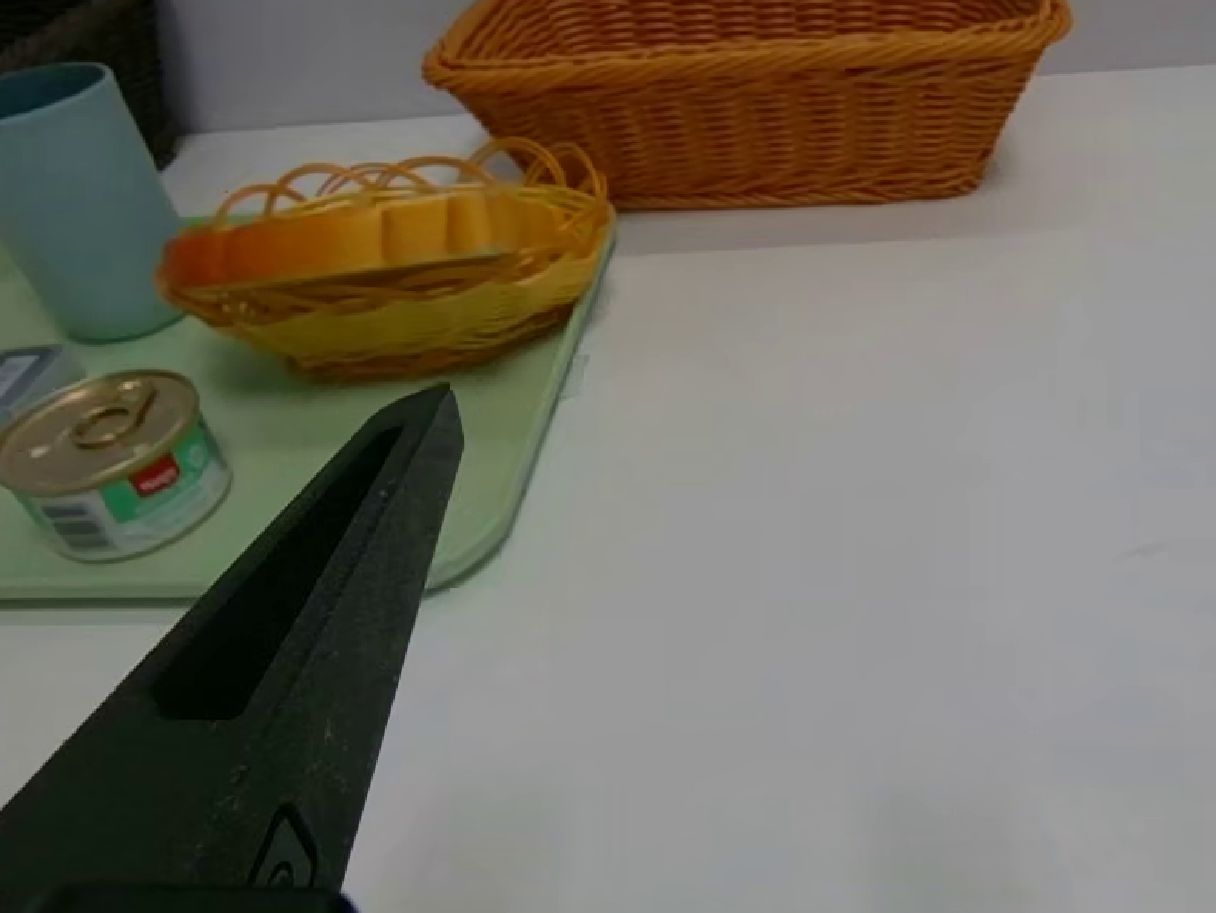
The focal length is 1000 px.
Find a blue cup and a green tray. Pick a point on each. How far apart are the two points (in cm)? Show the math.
Blue cup: pixel (37, 138), depth ≈ 39.1 cm
Green tray: pixel (284, 418), depth ≈ 39.5 cm
Gap in the image plane ≈ 14.7 cm
Depth gap = 39.5 - 39.1 = 0.4 cm
Total distance = √(gap in the image plane² + depth gap²) = √(14.7² + 0.4²) = 14.7 cm
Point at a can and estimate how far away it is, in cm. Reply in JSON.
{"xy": [105, 457], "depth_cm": 32.6}
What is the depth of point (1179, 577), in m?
0.29
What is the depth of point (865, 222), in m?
0.48
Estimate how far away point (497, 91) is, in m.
0.44
